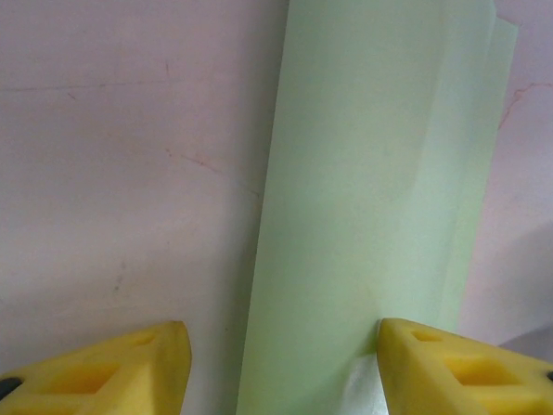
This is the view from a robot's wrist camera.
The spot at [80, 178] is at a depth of 0.08 meters.
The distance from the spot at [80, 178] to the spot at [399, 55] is 0.09 meters.
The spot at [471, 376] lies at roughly 0.07 meters from the camera.
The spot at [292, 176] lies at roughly 0.09 meters from the camera.
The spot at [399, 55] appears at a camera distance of 0.10 meters.
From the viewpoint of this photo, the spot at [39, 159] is 0.07 meters away.
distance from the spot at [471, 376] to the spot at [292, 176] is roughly 0.06 meters
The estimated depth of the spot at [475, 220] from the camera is 0.14 meters.
